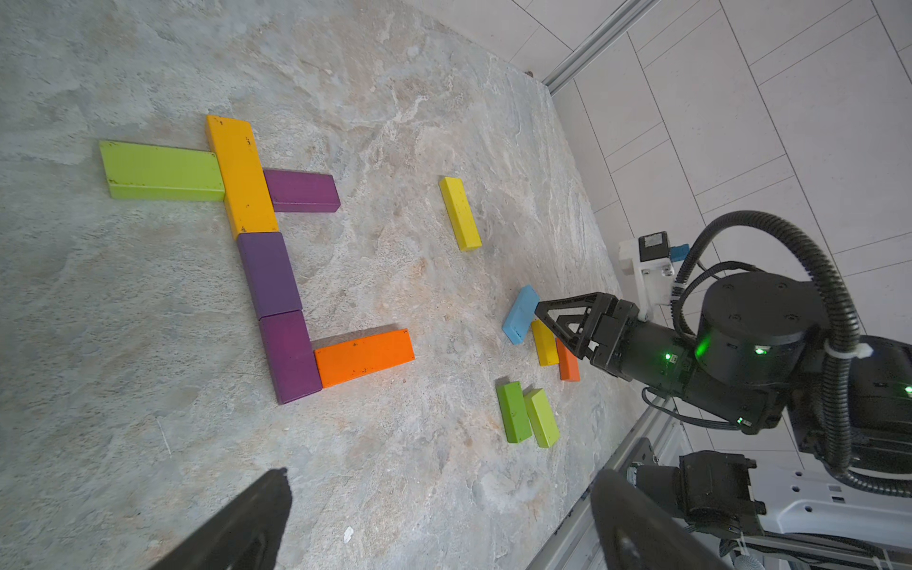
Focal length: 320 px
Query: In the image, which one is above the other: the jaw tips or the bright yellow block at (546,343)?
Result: the bright yellow block at (546,343)
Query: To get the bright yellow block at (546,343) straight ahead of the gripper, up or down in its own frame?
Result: down
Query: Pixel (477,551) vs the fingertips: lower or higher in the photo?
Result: lower
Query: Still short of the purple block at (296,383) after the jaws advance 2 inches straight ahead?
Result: yes
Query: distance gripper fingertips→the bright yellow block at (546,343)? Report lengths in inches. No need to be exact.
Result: 14
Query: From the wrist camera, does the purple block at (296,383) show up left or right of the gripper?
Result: left
